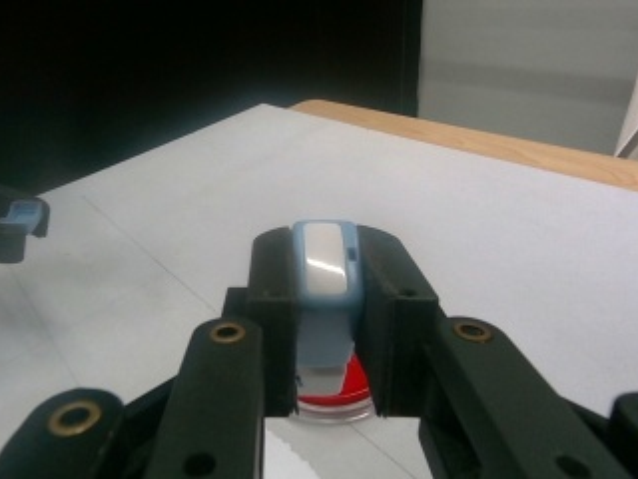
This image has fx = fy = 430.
Q: Which has the larger depth value, the blue-and-white clip located at (323, 262) or pixel (126, 276)? Answer in a sentence.
A: I think pixel (126, 276).
Q: What is the distance between the blue-and-white clip located at (323, 262) and pixel (126, 276), measured point to point? Answer in a sentence.
A: It comes to 28.3 cm.
Q: How far from the camera would you say pixel (421, 380) is? Tell me briefly.
A: Roughly 7.9 cm from the viewpoint.
Q: Estimate depth: pixel (170, 352). Tell me briefly.
A: Roughly 26.1 cm.
Q: I'd like the distance from the camera to pixel (70, 434). Answer in a sentence.
A: Its depth is about 5.1 cm.
Q: Estimate the distance that separates pixel (453, 88) and pixel (70, 434). Answer in a sentence.
A: It comes to 183.0 cm.
Q: I need to know if pixel (379, 78) is closer than 90 cm to the camera. (Y/N)
A: N
Q: Estimate the distance from the camera to pixel (453, 88). Answer in a sentence.
A: I'd say 169.4 cm.
